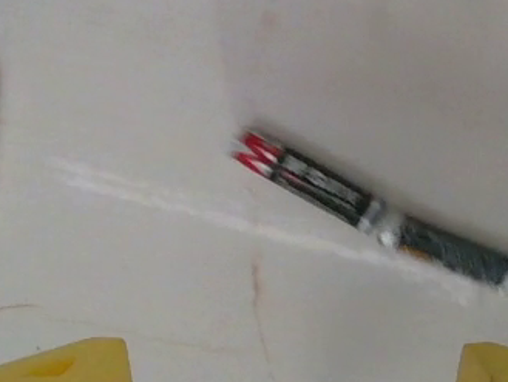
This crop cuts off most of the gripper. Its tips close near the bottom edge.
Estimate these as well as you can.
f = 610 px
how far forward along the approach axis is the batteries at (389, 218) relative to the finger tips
68 mm
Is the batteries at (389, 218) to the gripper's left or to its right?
right
